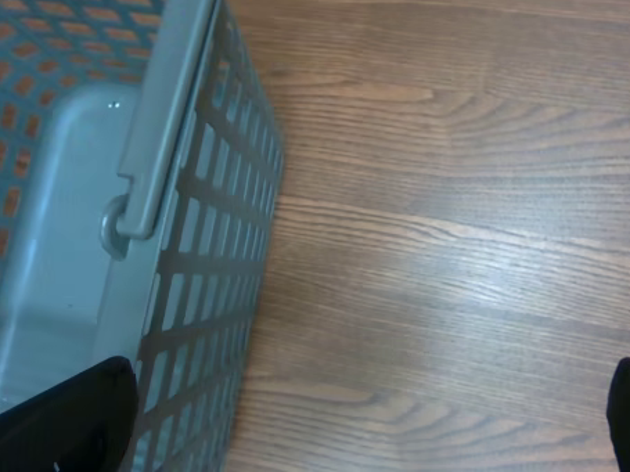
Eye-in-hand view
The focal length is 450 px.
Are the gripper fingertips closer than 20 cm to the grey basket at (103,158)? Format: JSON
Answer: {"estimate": false}
